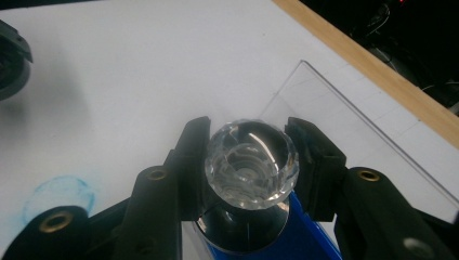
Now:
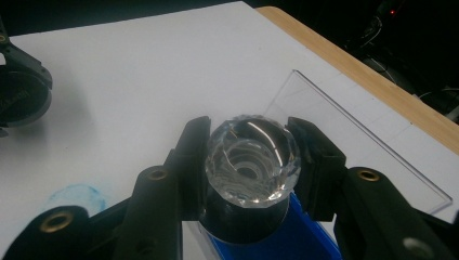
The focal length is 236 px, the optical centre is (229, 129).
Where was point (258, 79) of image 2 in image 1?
[261, 67]
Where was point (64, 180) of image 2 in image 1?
[51, 170]
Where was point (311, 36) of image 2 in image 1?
[318, 22]
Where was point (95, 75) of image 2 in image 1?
[87, 57]
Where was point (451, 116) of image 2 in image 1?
[453, 110]
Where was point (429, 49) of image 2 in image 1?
[436, 40]
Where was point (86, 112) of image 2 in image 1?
[76, 97]
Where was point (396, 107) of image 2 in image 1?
[404, 102]
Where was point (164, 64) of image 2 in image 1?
[161, 47]
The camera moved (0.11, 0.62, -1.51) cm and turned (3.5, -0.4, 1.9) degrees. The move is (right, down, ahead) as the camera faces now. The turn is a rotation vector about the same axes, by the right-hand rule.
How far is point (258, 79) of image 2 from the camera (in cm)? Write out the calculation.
In image 1: (261, 67)
Lens distortion: small
Corrected for the turn = (261, 67) rotated by (-3.5, 0.4, -1.9) degrees = (260, 81)
Parallax in x = 260 - 258 = 2 px, too small to triangulate
Depth by eye ~ 33.7 cm
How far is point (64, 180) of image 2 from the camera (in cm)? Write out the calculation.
In image 1: (51, 170)
Lens distortion: small
Corrected for the turn = (51, 170) rotated by (-3.5, 0.4, -1.9) degrees = (53, 191)
Parallax in x = 53 - 64 = -11 px
Pixels from centre = 53 - 229 = -176 px
Depth = (focal length * move right - pixels from centre * move ahead) / parallax = (236 * 0.11 - (-176) * (-1.51)) / (-11) = (25.96 - 265.76) / (-11) = -239.8 / (-11) = 21.8 cm
